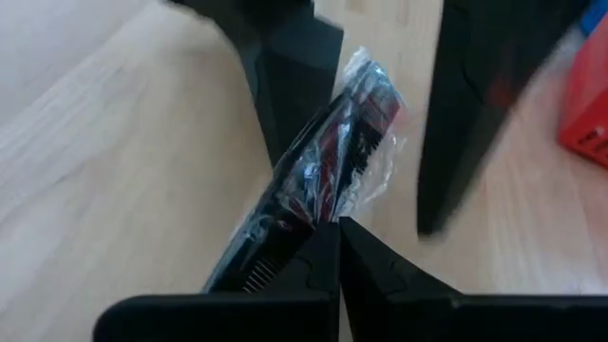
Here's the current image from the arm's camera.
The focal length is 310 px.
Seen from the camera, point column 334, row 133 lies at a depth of 4.2 inches.
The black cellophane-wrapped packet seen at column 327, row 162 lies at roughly 4.1 inches from the camera.
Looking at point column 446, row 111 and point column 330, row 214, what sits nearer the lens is point column 446, row 111.
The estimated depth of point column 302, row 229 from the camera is 3.9 inches.
